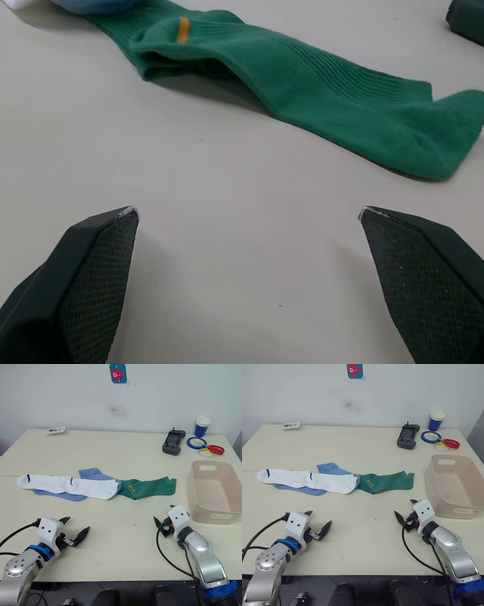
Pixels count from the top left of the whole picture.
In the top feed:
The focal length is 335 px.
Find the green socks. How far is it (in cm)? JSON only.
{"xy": [292, 78], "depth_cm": 18.5}
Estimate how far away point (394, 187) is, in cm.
15.6
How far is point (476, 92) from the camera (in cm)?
19.0
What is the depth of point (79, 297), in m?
0.06
